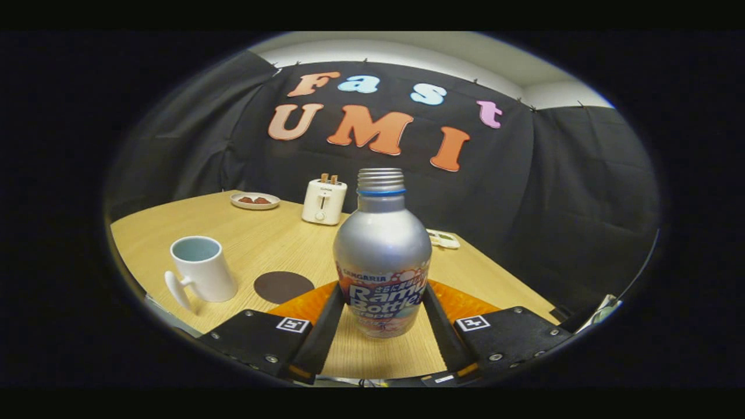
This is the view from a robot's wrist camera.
The span of the uncapped aluminium bottle from edge to edge is 6.3 cm.
The depth of the uncapped aluminium bottle is 10.2 cm.
